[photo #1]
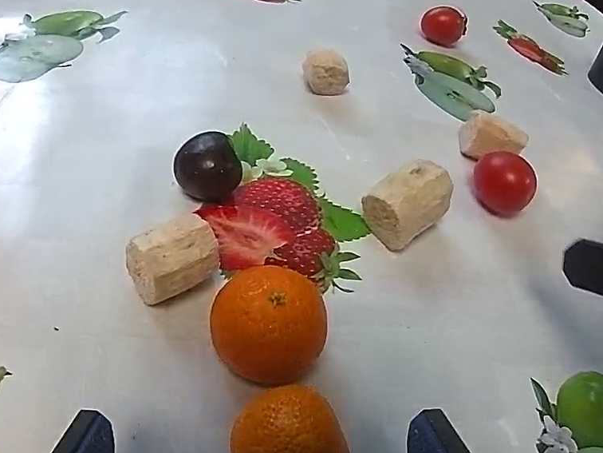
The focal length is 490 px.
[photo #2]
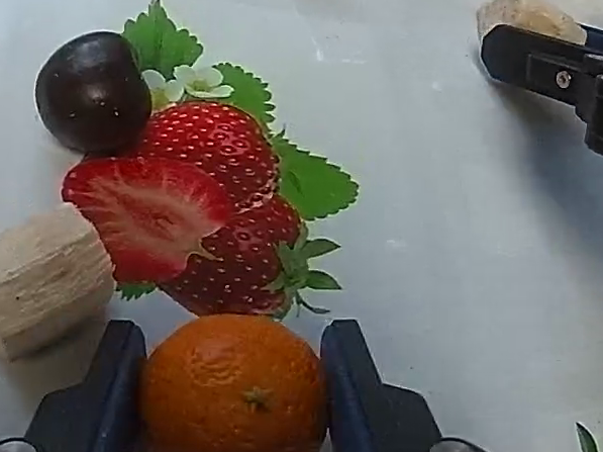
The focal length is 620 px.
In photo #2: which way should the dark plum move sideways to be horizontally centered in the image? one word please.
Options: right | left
right
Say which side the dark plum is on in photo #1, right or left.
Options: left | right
left
